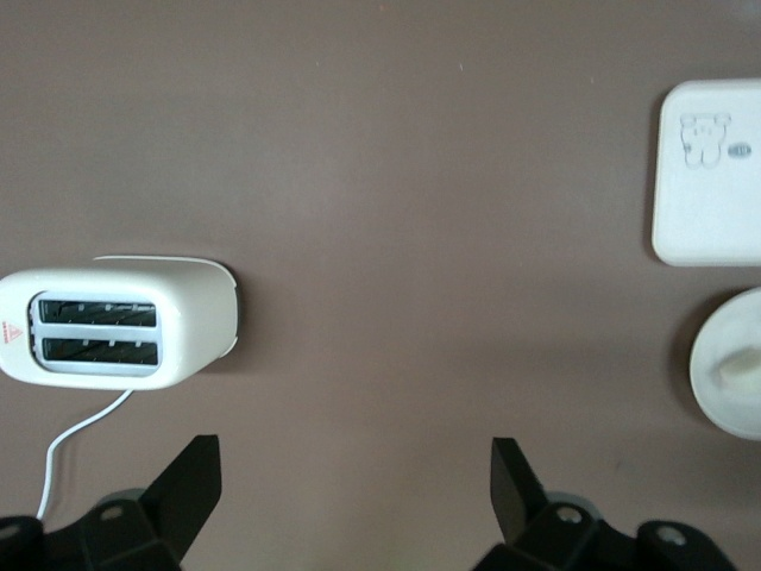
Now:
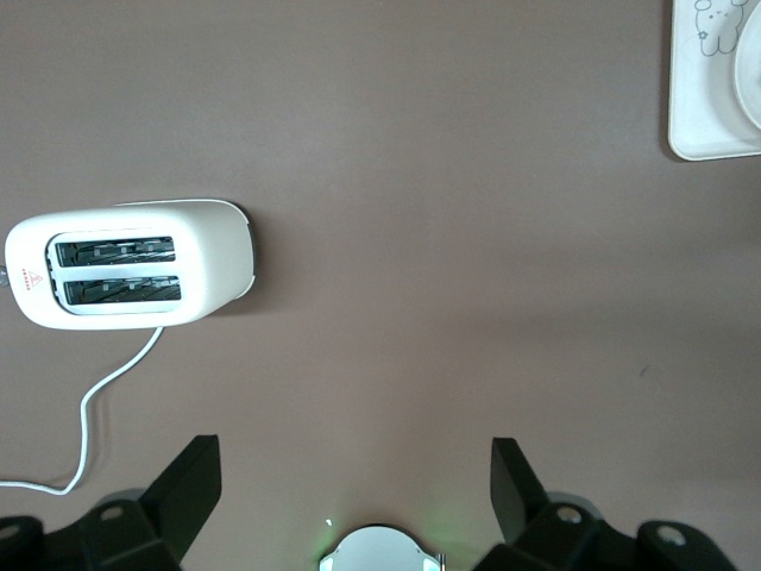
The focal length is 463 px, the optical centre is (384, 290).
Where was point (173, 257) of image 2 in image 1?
[153, 322]
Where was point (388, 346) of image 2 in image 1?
[363, 418]
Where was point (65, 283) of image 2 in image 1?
[44, 339]
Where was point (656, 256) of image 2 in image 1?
[636, 353]
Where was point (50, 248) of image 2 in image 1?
[33, 303]
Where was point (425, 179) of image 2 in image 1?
[413, 258]
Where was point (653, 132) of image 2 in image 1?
[637, 235]
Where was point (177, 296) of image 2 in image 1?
[154, 361]
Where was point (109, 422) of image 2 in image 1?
[75, 469]
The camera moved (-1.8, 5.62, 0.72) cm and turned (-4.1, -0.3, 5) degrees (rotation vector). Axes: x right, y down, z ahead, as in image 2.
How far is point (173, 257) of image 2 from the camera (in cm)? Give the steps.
Match in image 1: (153, 322)
Lens distortion: small
With the camera's turn undone = (153, 322) rotated by (4.1, 0.3, -5) degrees = (159, 309)
Disparity in y = 309 − 257 = 52 px
Pixels from centre = 309 − 290 = 19 px
Depth = (focal length × move down − pixels from centre × move ahead) / disparity = (463 × 5.62 − 19 × 0.72) / 52 = (2602.06 − 13.68) / 52 = 2588.38 / 52 = 49.8 cm
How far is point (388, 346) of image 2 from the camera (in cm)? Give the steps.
Match in image 1: (363, 418)
Lens distortion: small
With the camera's turn undone = (363, 418) rotated by (4.1, 0.3, -5) degrees = (375, 384)
Disparity in y = 384 − 346 = 38 px
Pixels from centre = 384 − 290 = 94 px
Depth = (focal length × move down − pixels from centre × move ahead) / disparity = (463 × 5.62 − 94 × 0.72) / 38 = (2602.06 − 67.68) / 38 = 2534.38 / 38 = 66.7 cm
